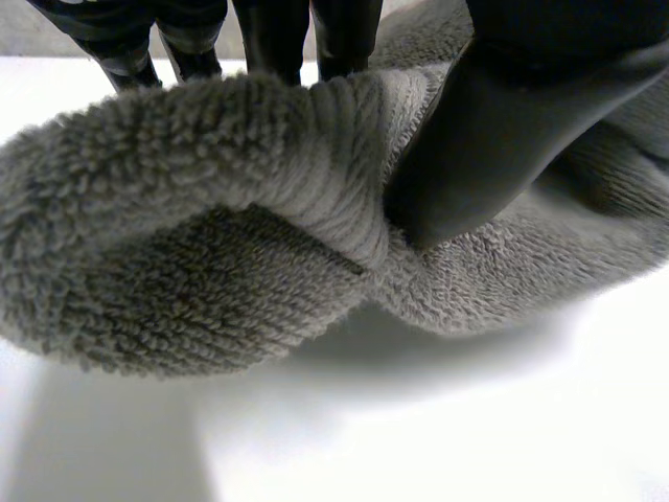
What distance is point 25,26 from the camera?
532 millimetres

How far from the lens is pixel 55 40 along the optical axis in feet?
1.814

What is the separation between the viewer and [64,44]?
0.558m

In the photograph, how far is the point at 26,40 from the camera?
0.540 meters

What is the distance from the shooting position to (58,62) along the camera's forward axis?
0.544m
